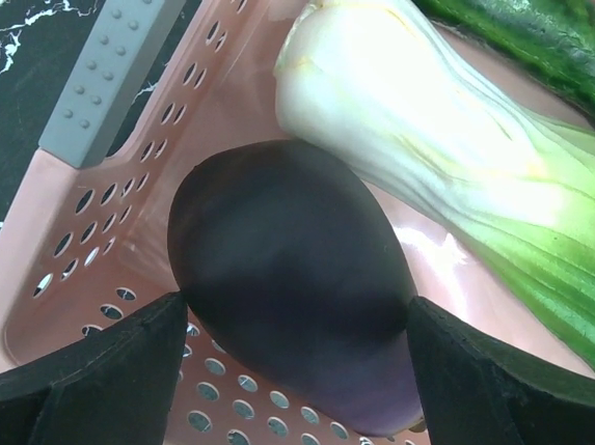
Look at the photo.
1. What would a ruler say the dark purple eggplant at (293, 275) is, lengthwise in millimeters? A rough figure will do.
Roughly 115 mm.
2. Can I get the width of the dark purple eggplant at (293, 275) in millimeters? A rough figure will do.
Roughly 71 mm.
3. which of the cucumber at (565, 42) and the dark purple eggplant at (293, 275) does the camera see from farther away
The cucumber.
